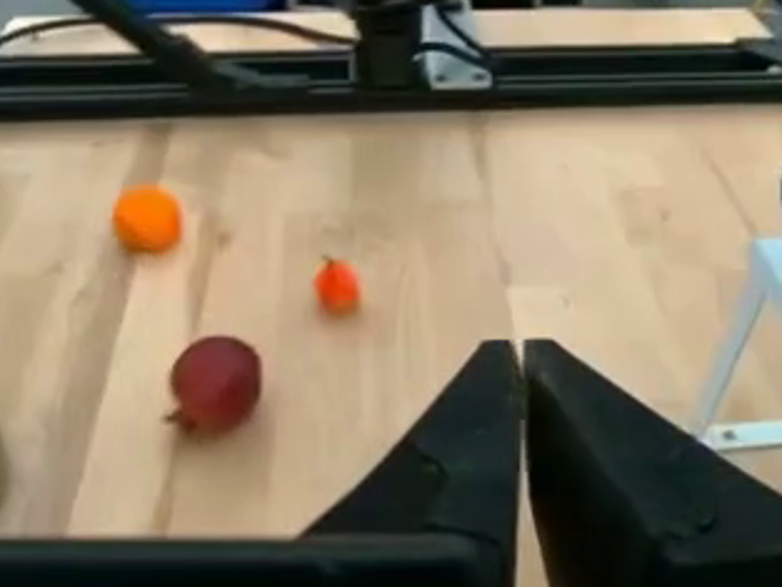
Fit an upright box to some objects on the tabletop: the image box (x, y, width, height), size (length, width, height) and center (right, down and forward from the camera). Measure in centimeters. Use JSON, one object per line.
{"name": "small red tomato", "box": [167, 337, 95, 98], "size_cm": [4.3, 3.6, 4.2], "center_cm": [-8.9, 5.2, 43.3]}
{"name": "orange fruit", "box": [315, 257, 45, 58], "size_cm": [2.3, 1.8, 2.6], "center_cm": [-3.3, -0.2, 49.8]}

